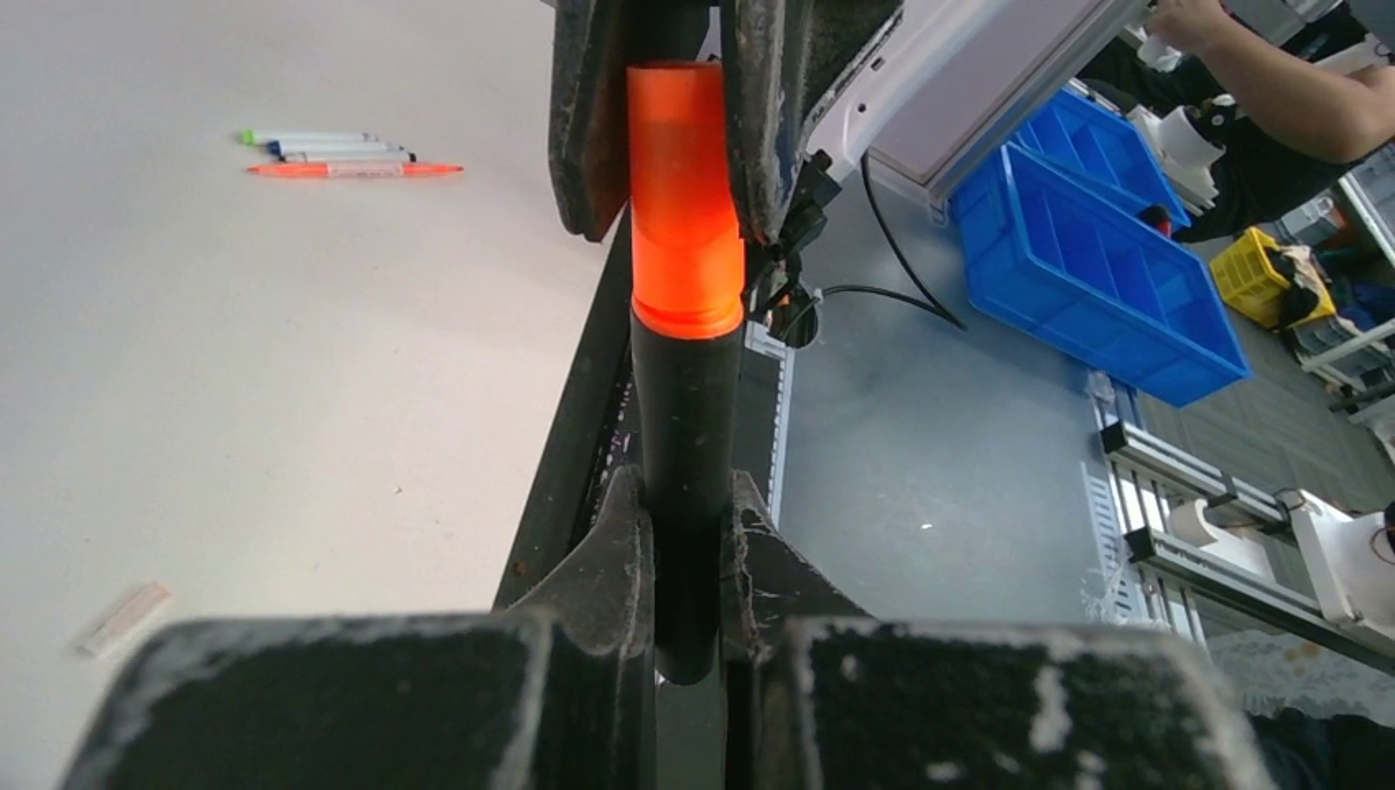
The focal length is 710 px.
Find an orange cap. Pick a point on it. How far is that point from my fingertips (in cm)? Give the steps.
Where the fingertips would meet: at (694, 482), depth ~ 14.9 cm
Orange cap: at (690, 250), depth ~ 9.9 cm
Ahead = object depth - fingertip depth = 9.9 - 14.9 = -5.0 cm
Right of the fingertips ~ 0.0 cm
Down from the fingertips ~ -3.8 cm
Straight-line distance = sqrt(ahead**2 + right**2 + down**2) = sqrt((-5.0)**2 + 0.0**2 + (-3.8)**2) = 6.3 cm
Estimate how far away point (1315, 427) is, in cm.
351.6
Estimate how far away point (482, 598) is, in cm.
38.8
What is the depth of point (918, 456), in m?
0.61
